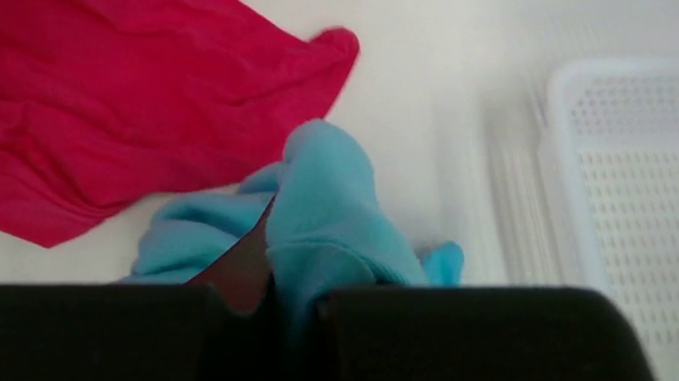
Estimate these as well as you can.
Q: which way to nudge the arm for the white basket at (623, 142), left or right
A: Right.
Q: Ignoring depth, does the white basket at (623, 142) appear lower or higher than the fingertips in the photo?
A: Higher.
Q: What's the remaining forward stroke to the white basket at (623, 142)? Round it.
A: 22 centimeters.
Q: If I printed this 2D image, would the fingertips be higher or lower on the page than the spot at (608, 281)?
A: Higher.
